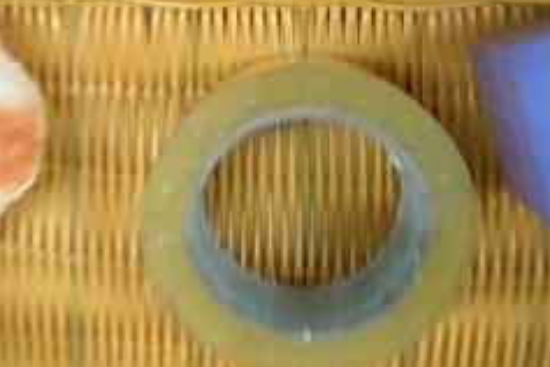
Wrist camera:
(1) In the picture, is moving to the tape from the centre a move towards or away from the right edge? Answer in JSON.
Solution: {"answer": "towards"}
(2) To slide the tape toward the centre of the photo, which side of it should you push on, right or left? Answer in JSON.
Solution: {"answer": "right"}
